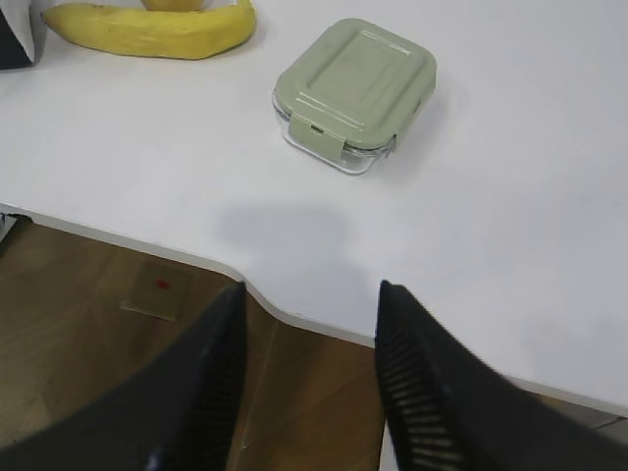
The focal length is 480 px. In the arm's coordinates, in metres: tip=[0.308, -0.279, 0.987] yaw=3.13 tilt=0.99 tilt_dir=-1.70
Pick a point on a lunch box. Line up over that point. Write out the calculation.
Lunch box: at (355, 89)
Where the gripper would land: (246, 436)
Gap right in the picture: about 0.068 m
Gap up in the picture: about 0.246 m
Picture right, in the arm's axes = (cos(yaw), sin(yaw)) = (cos(3.13), sin(3.13)) = (-1.000, 0.012)
Picture up, in the arm's axes = (-sin(yaw), cos(yaw)) = (-0.012, -1.000)
Move = gap right * picture right + gap up * picture up = 0.068 * (-1.000, 0.012) + 0.246 * (-0.012, -1.000) = (-0.071, -0.245) m
Goal = tip + move = (0.308, -0.279) + (-0.071, -0.245) = (0.237, -0.524) m
Length of the move = sqrt((-0.071)^2 + (-0.245)^2) = 0.255 m
Lined up before moving (within 0.02 m)? 0.255 >= 0.02, so no
